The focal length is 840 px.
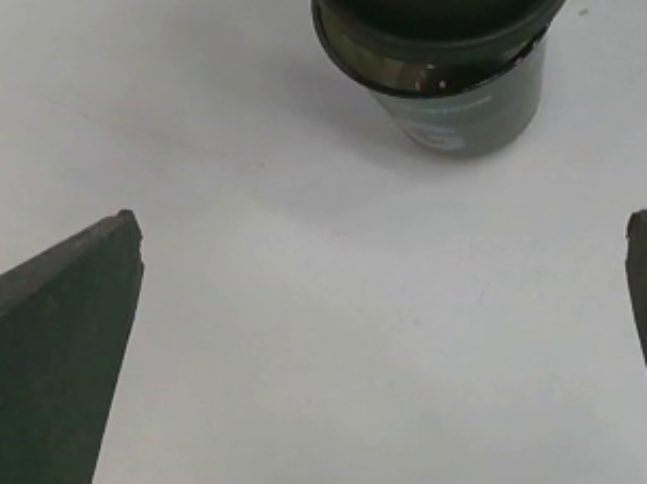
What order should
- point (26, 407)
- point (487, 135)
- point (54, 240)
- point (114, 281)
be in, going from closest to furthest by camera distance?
point (26, 407)
point (114, 281)
point (487, 135)
point (54, 240)

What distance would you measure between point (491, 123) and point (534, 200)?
50 mm

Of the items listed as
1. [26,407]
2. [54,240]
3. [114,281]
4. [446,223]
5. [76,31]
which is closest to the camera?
[26,407]

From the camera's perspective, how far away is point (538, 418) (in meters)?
0.322

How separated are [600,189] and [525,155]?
0.035 metres

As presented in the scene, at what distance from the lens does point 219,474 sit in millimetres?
355

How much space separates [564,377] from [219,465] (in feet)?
0.469

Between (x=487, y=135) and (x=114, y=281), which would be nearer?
(x=114, y=281)

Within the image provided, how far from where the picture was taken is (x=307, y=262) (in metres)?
0.370

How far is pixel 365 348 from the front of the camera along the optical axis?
0.351 meters

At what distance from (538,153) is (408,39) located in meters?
0.118

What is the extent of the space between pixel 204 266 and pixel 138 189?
55 millimetres

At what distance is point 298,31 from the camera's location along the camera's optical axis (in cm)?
40.6

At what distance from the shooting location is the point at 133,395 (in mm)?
377

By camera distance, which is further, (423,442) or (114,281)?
(423,442)

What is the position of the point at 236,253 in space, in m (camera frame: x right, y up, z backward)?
(-0.038, -0.004, -0.381)

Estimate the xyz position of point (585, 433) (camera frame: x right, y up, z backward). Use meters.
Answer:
(0.098, -0.071, -0.316)

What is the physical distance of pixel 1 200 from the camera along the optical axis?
0.428m

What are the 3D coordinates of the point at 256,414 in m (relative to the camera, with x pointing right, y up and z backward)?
(-0.027, -0.070, -0.357)

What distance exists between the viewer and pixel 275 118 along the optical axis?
396 millimetres

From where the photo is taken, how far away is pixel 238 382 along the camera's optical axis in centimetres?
36.4

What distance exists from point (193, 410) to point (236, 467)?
31 millimetres

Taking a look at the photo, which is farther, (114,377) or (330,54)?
(330,54)
